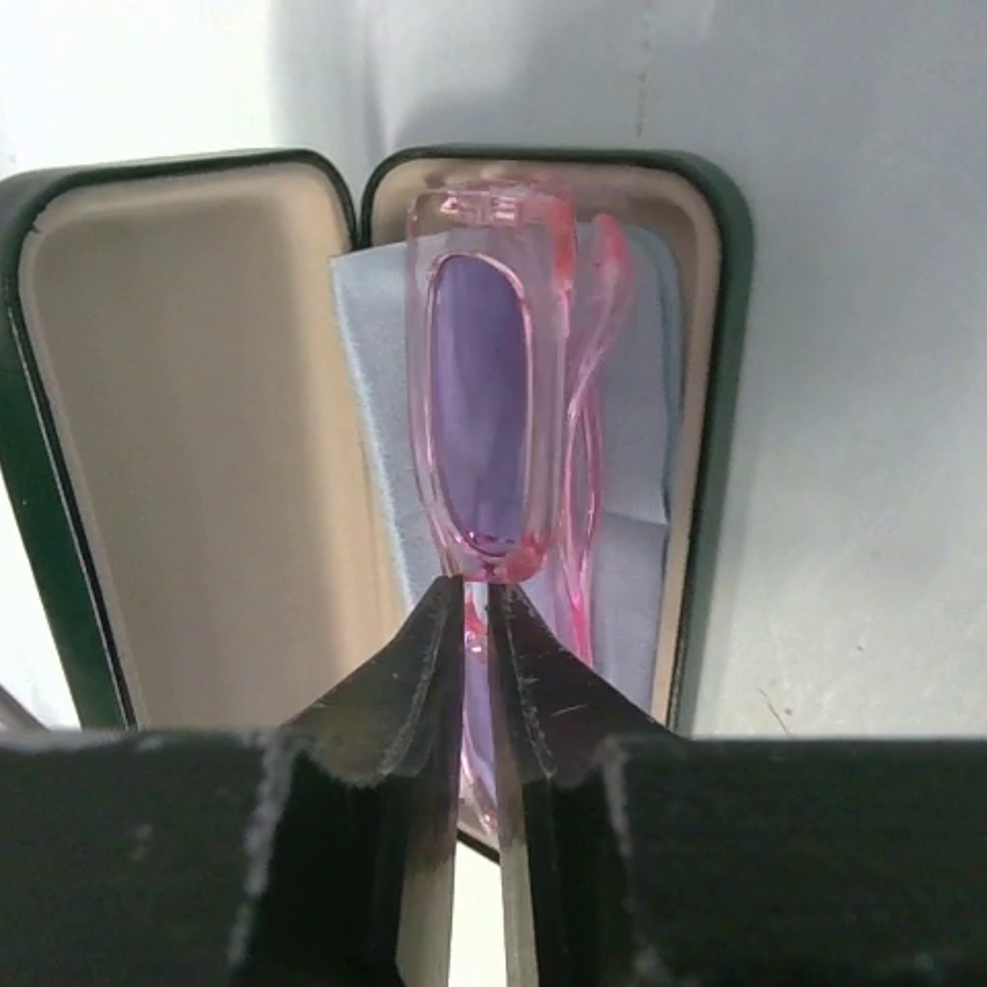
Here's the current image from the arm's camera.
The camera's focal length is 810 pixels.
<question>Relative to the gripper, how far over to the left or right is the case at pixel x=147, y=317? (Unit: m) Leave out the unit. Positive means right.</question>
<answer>-0.045</answer>
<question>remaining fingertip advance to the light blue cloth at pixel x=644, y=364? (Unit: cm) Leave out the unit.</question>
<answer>1.9</answer>
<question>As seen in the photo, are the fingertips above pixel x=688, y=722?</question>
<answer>Yes.</answer>
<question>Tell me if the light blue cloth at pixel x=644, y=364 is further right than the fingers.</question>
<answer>Yes.</answer>
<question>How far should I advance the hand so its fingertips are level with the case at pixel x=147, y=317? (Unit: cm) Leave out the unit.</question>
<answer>0.8</answer>
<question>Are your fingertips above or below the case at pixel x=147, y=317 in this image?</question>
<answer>Below.</answer>
